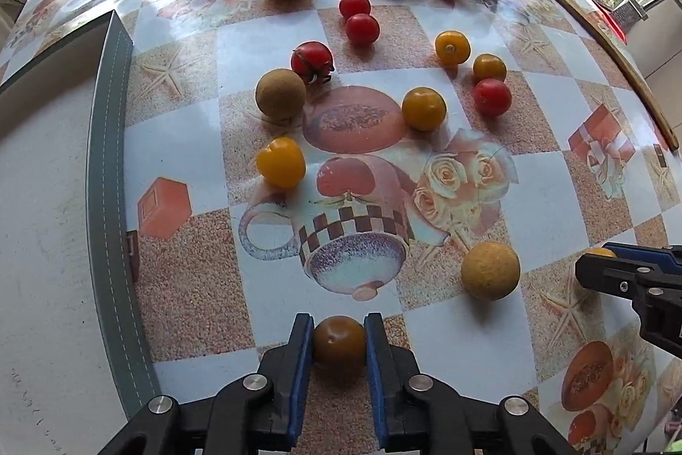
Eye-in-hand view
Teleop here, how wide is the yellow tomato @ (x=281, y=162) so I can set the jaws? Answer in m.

About 0.020 m

